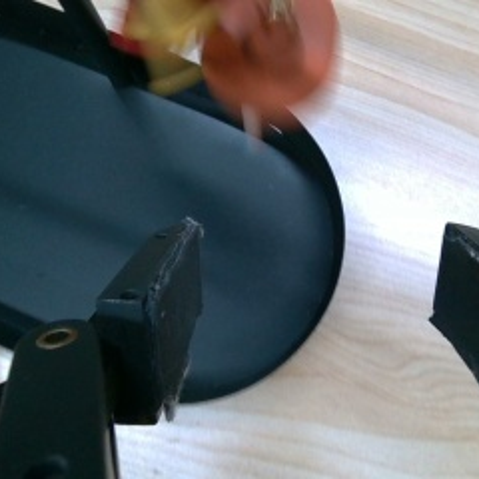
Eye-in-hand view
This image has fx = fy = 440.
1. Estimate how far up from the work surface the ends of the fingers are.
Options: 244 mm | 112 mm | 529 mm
112 mm
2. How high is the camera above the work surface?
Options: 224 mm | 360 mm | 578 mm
224 mm
